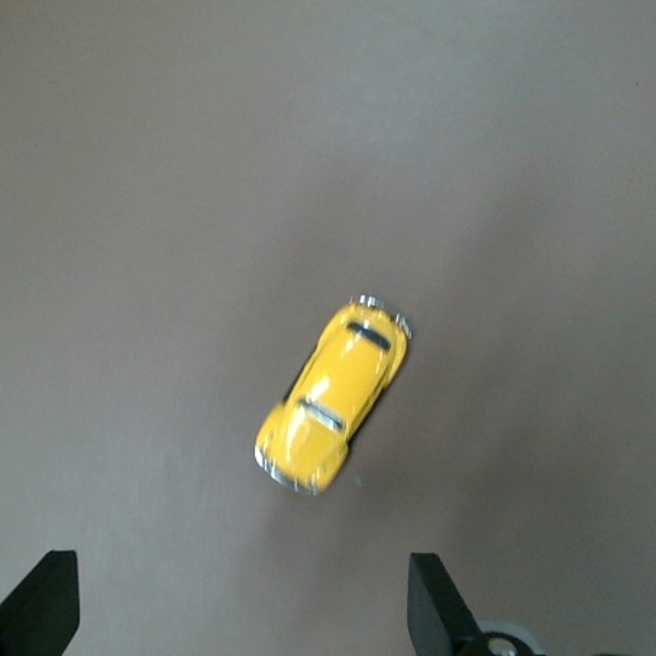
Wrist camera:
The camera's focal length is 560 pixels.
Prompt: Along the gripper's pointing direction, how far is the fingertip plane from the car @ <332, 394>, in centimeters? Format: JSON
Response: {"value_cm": 13}

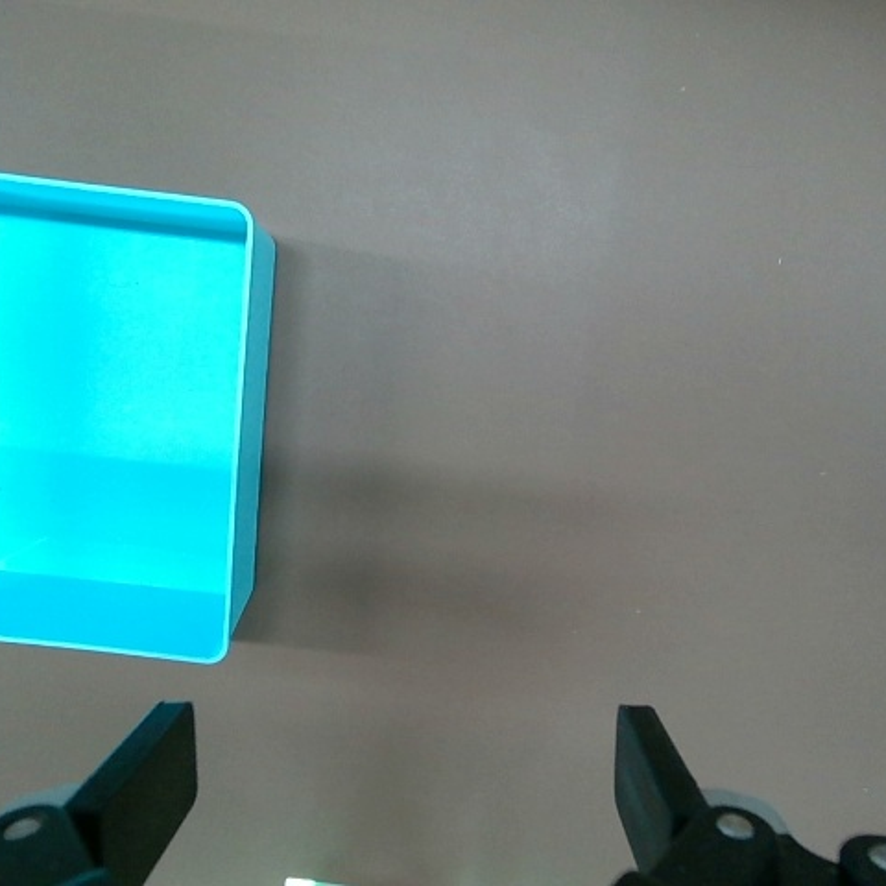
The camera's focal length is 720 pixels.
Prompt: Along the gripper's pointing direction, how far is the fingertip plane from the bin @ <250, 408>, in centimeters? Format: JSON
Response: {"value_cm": 35}

